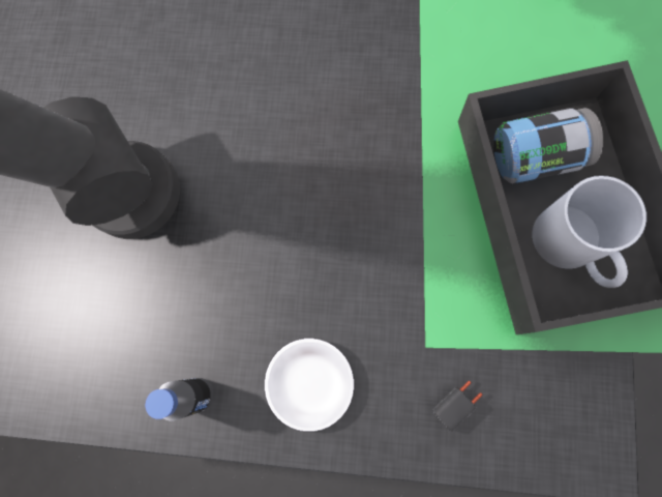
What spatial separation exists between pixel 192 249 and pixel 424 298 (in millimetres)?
321

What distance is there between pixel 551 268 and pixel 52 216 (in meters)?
0.691

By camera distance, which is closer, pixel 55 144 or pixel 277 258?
pixel 55 144

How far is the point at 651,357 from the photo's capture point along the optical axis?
144.7cm

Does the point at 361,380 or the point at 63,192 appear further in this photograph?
the point at 361,380

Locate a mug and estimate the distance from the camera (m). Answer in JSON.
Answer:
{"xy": [596, 222], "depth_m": 0.628}

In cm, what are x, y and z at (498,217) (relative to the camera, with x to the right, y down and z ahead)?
(20.3, -3.7, 59.4)

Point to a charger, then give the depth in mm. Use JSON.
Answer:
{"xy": [455, 407], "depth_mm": 582}

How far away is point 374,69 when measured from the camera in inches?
28.00

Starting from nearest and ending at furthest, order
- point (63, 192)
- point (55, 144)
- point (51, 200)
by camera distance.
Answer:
point (55, 144) < point (63, 192) < point (51, 200)

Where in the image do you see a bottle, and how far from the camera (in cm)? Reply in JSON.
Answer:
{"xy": [180, 399], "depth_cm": 53.3}

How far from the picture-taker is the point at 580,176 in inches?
25.67

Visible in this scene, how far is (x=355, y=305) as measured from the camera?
64.1 centimetres

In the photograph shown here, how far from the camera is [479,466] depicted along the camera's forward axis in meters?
0.589

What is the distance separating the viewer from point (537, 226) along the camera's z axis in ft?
2.046

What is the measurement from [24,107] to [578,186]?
1.894 feet

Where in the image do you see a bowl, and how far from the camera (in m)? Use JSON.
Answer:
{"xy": [308, 384], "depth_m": 0.620}

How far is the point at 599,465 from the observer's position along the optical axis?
580 mm

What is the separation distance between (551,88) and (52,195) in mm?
701

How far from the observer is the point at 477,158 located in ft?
2.063

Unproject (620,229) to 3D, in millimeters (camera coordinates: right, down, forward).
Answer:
(341, -23, 576)
